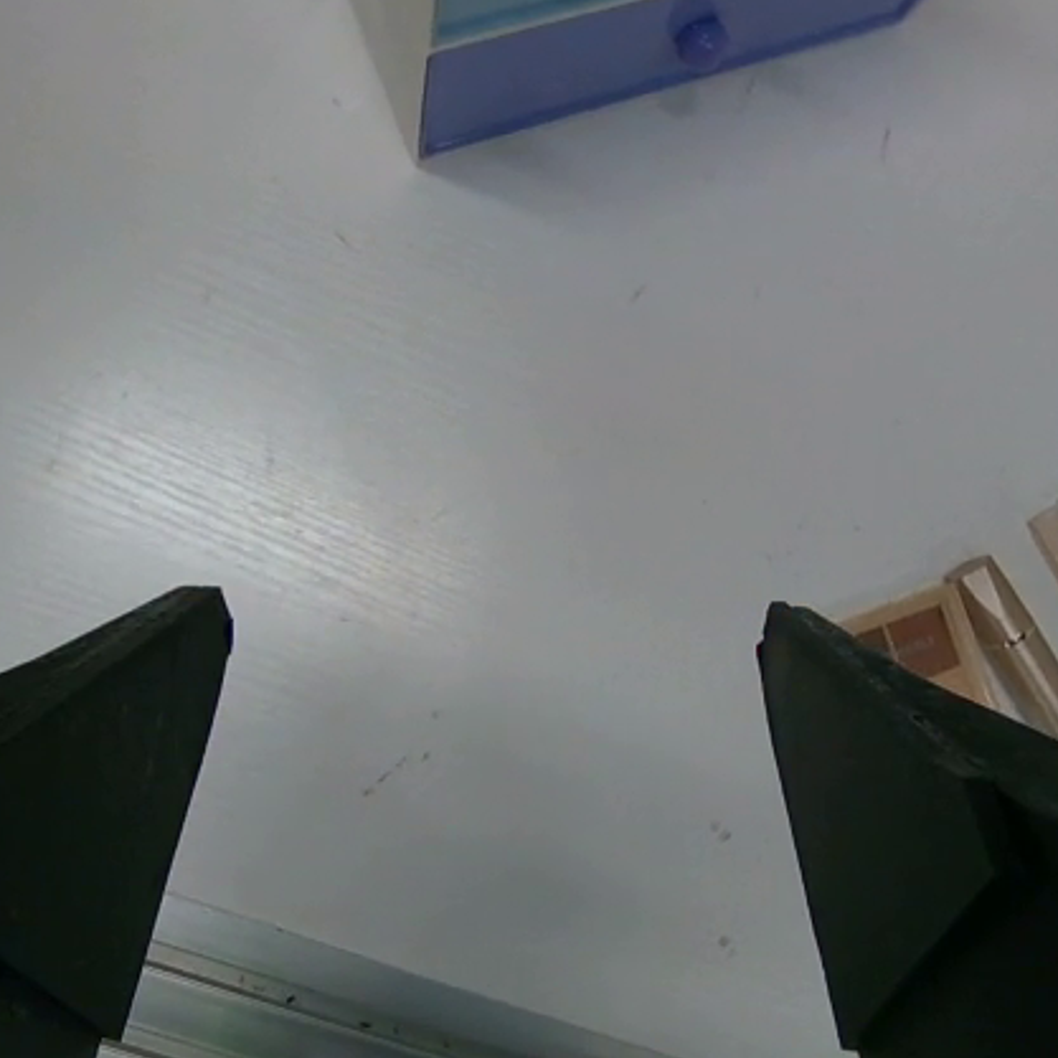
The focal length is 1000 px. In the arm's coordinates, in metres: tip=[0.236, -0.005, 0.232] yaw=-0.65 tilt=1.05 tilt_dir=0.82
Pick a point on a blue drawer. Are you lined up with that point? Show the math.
Blue drawer: pixel (508, 82)
Where the gripper would land if it went straight down: (406, 648)
Gap right in the picture ~ 0.028 m
Gap up in the picture ~ 0.197 m
Picture right, in the arm's axes = (cos(yaw), sin(yaw)) = (cos(-0.65), sin(-0.65)) = (0.796, -0.605)
Picture up, in the arm's axes = (-sin(yaw), cos(yaw)) = (0.605, 0.796)
Move = gap right * picture right + gap up * picture up = 0.028 * (0.796, -0.605) + 0.197 * (0.605, 0.796) = (0.141, 0.140) m
Goal = tip + move = (0.236, -0.005) + (0.141, 0.140) = (0.377, 0.135) m
Length of the move = sqrt(0.141**2 + 0.140**2) = 0.199 m
Lined up (within 0.02 m)? 0.199 >= 0.02, so no
